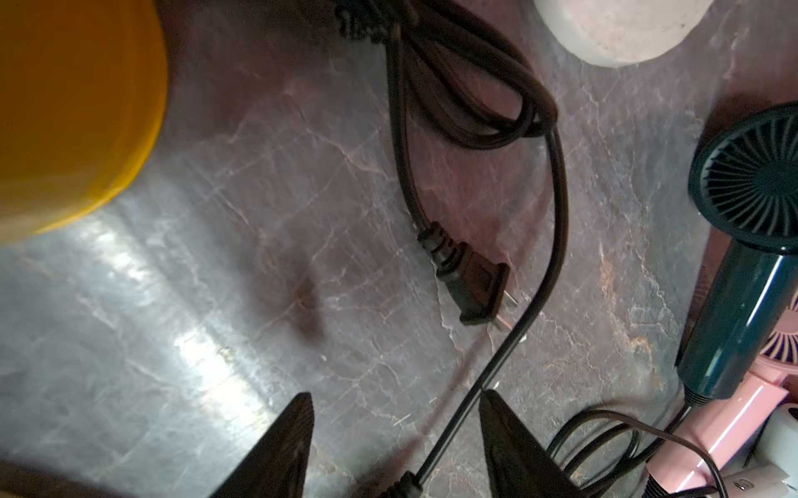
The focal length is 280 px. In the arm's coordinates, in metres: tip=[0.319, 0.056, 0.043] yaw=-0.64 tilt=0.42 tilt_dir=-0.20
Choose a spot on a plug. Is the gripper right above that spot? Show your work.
Plug: pixel (475, 279)
Going straight down, the gripper lands at: (370, 350)
Gap right in the picture ≈ 0.038 m
Gap up in the picture ≈ 0.032 m
Picture right, in the arm's axes = (cos(yaw), sin(yaw)) = (cos(-0.64), sin(-0.64)) = (0.802, -0.597)
Picture up, in the arm's axes = (-sin(yaw), cos(yaw)) = (0.597, 0.802)
Move = gap right × picture right + gap up × picture up = 0.038 × (0.802, -0.597) + 0.032 × (0.597, 0.802) = (0.050, 0.003) m
New position = tip + move = (0.319, 0.056) + (0.050, 0.003) = (0.369, 0.059) m
Distance to move = √(0.050² + 0.003²) = 0.050 m
Lined up (within 0.02 m)? 0.050 ≥ 0.02, so no
